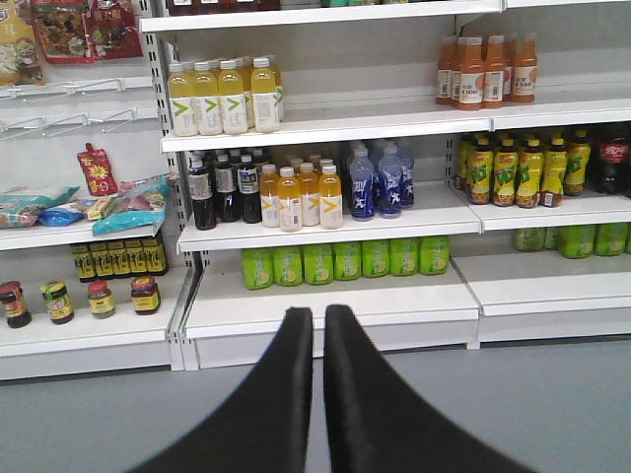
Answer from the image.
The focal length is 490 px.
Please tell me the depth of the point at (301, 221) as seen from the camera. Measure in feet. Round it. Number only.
5
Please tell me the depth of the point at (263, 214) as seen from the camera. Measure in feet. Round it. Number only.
5
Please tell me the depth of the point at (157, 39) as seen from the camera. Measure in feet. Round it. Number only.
5
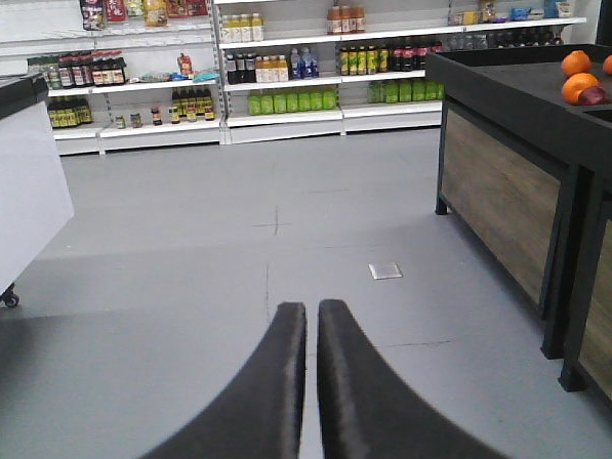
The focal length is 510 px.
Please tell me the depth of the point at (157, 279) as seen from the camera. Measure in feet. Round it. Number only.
7
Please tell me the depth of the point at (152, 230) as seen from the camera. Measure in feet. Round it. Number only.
8
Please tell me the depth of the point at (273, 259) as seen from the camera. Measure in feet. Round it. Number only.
7
